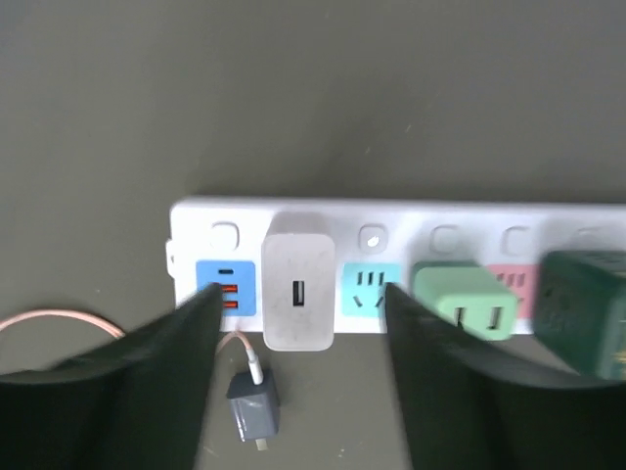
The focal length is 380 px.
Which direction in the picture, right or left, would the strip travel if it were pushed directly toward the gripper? left
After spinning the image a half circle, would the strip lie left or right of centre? left
